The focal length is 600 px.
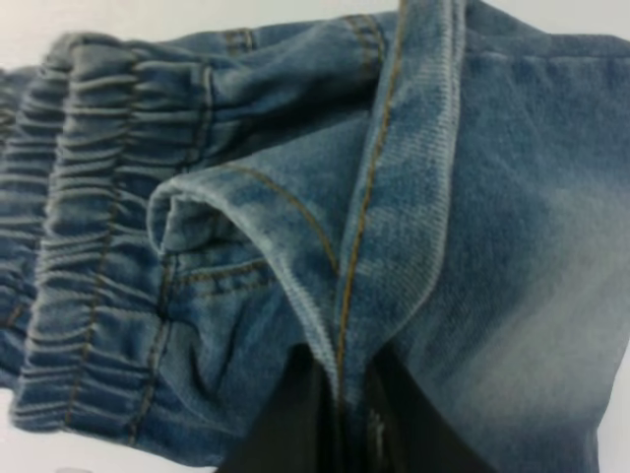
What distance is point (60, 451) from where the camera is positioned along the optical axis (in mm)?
224

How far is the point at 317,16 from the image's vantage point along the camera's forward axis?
228 millimetres

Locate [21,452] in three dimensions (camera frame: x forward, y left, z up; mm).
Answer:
(218, 107, -77)

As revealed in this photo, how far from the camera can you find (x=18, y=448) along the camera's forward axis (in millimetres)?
218

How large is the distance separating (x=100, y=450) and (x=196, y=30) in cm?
16.0

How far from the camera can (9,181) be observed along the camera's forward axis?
181 mm

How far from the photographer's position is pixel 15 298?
0.188 meters

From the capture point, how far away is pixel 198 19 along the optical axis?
21.4cm

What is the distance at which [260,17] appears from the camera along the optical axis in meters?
0.221

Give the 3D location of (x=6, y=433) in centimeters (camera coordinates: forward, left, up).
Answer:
(21.6, 11.1, -7.0)

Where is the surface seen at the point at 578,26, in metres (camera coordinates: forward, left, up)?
(0.269, -0.116, 0.094)

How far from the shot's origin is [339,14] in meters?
0.231

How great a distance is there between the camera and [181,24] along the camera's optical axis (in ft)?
0.696
